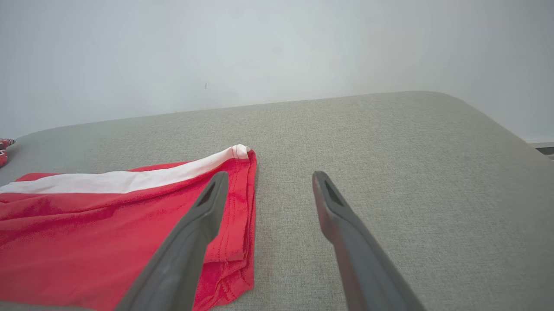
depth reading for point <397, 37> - 19 inches
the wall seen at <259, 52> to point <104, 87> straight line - 18 inches
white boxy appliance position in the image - can't see any white boxy appliance
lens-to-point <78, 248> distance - 7 inches
